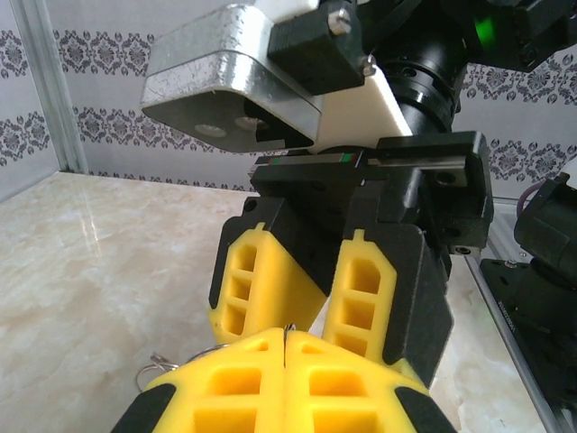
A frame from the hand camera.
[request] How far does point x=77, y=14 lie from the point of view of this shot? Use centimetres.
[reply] Roughly 60.4 centimetres from the viewpoint.
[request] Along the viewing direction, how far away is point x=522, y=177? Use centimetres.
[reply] It's 60.7 centimetres away.
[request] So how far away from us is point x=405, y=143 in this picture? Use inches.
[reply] Roughly 4.7 inches from the viewpoint.
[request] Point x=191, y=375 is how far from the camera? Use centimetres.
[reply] Estimated at 6.8 centimetres.
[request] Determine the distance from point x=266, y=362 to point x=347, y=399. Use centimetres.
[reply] Looks like 1.9 centimetres.
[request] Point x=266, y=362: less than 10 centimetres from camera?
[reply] Yep
